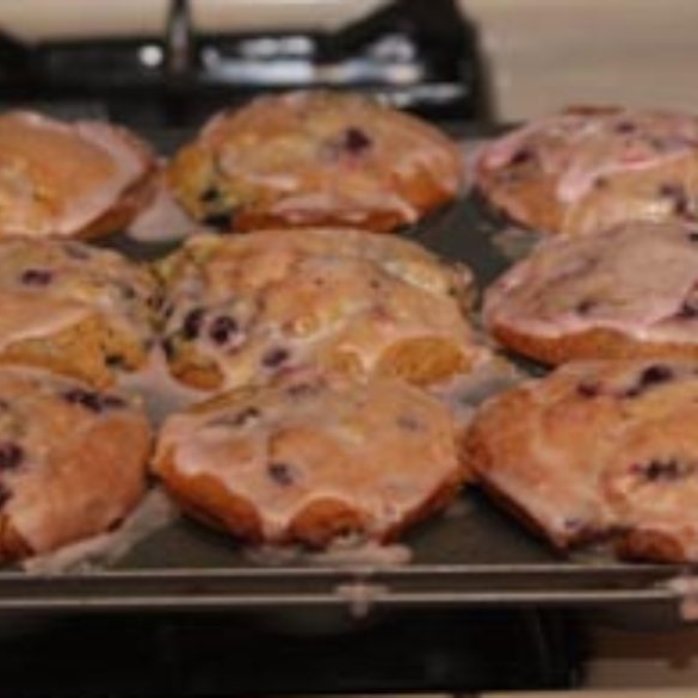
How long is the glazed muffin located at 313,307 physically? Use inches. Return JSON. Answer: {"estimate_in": 3.2}
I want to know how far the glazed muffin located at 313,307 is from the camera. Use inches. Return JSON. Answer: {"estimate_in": 34.2}
